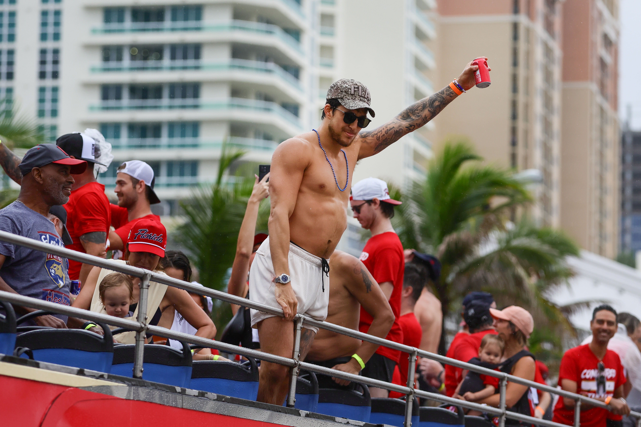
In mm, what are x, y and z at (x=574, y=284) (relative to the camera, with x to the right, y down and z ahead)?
(10372, 2892, 34344)

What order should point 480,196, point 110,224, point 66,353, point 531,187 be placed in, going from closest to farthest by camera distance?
1. point 66,353
2. point 110,224
3. point 480,196
4. point 531,187

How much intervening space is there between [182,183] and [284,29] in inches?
656

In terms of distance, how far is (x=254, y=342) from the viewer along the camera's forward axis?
5840mm

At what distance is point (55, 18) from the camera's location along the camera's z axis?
237 ft

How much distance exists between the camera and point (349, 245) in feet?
144

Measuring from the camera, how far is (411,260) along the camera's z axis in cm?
709

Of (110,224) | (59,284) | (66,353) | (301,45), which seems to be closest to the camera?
(66,353)

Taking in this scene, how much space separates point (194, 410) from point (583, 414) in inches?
173

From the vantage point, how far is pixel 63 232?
4.96 meters

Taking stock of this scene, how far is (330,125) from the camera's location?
15.9 ft

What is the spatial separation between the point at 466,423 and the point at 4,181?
13.1 metres

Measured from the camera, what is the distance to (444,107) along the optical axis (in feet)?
18.0

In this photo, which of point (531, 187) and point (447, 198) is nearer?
point (447, 198)

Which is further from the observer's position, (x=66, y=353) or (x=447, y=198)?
(x=447, y=198)

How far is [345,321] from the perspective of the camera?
5445 mm

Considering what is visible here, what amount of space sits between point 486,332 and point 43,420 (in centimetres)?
471

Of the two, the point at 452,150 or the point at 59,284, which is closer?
the point at 59,284

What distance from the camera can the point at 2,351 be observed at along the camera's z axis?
11.5 feet

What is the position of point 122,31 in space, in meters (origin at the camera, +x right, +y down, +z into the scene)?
(-16.50, -15.18, 70.31)

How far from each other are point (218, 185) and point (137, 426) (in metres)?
12.1

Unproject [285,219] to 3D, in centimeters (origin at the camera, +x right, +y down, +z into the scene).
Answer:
(-19, 3, 460)

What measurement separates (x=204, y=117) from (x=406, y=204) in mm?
50600
